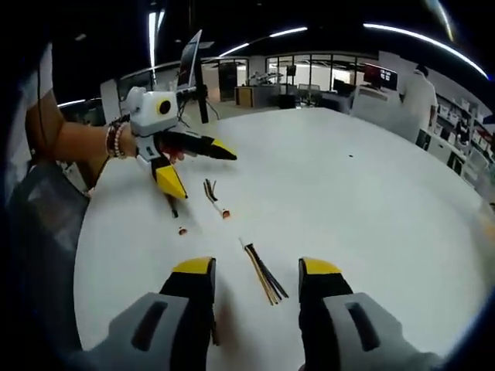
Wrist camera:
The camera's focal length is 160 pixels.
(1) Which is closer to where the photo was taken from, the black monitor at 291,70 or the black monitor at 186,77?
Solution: the black monitor at 186,77
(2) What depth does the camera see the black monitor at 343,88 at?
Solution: 137.4 inches
